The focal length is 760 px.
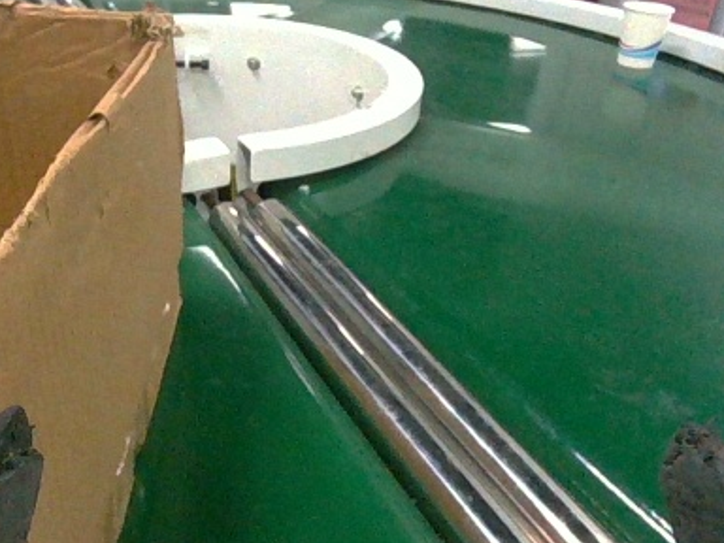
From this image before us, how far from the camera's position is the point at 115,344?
0.33 meters

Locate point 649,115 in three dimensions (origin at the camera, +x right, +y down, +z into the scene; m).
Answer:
(0.360, -0.198, 1.004)

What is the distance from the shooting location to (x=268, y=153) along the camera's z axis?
0.69 m

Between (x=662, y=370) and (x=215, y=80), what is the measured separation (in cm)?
83.0

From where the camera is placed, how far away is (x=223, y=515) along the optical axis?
377 millimetres

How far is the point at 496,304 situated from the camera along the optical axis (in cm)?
58.3

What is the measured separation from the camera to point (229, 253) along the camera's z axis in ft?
2.02

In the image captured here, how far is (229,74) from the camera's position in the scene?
1148 mm

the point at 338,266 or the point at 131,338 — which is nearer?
the point at 131,338

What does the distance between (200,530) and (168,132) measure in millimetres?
210

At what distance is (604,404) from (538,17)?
3.664 feet

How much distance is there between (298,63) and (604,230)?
1.861 ft

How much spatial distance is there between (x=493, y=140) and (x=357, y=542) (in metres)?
0.60

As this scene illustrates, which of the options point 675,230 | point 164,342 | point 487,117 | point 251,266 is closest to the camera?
point 164,342

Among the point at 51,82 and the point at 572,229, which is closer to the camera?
the point at 51,82

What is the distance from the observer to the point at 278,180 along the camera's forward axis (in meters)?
0.73

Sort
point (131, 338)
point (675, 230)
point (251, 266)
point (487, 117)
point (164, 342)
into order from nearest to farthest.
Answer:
point (131, 338), point (164, 342), point (251, 266), point (675, 230), point (487, 117)

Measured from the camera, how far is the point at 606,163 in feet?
2.82

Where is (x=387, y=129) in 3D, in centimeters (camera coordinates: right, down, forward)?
(2.4, -14.8, 79.1)

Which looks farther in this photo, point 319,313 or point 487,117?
point 487,117

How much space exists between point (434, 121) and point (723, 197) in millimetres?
317

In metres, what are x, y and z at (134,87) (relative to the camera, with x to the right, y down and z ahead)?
(-0.100, -0.080, 0.322)

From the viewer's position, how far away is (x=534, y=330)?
21.99 inches
